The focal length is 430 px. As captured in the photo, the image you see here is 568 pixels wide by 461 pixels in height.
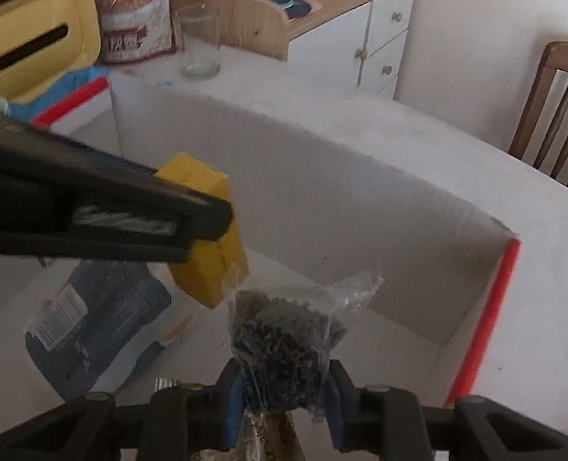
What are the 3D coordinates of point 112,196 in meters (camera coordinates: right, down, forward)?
(-0.036, -0.008, 0.086)

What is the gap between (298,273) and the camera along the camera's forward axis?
0.29 metres

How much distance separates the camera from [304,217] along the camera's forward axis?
259 mm

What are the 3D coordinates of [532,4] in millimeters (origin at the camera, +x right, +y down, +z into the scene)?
(552, -523, 768)

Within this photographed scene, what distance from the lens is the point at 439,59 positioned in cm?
99.2

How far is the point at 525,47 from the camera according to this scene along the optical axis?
2.765 ft

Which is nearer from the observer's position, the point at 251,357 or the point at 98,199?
the point at 98,199

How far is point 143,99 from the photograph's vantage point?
0.27m

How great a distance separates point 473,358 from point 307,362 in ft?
0.21

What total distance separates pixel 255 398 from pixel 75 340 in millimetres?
119

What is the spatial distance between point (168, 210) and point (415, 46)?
3.536 feet

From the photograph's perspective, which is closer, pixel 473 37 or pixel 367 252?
pixel 367 252

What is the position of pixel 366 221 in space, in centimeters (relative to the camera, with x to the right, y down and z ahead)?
(4.5, -0.5, 23.3)

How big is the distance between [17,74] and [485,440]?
49.9cm

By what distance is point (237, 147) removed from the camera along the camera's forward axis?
0.26m

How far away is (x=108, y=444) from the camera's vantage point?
0.07 metres

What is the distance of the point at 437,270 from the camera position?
0.22 m

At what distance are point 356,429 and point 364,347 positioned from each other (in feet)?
0.57

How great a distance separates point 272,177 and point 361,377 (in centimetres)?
12.9

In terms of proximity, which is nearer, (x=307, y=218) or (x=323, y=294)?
(x=323, y=294)

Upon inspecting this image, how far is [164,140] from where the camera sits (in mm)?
287

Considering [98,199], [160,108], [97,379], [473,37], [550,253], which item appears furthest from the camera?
[473,37]

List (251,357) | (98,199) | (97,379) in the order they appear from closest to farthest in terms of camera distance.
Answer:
1. (98,199)
2. (251,357)
3. (97,379)
